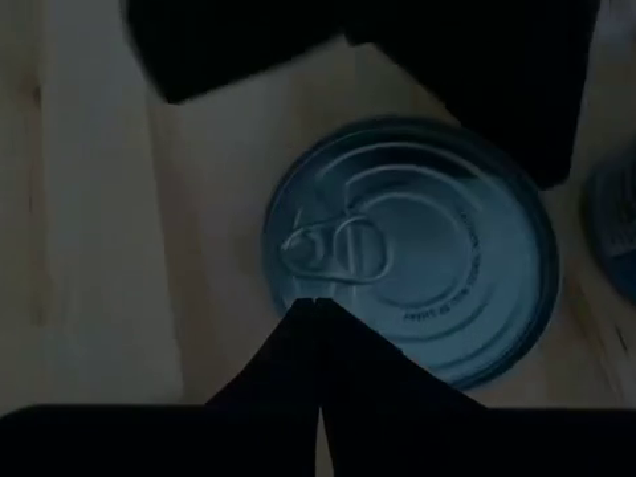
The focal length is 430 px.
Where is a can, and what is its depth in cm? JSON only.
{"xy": [410, 236], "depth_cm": 14.4}
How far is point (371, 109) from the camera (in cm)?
17.8
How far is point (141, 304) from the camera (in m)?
0.15
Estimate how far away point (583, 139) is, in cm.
17.0
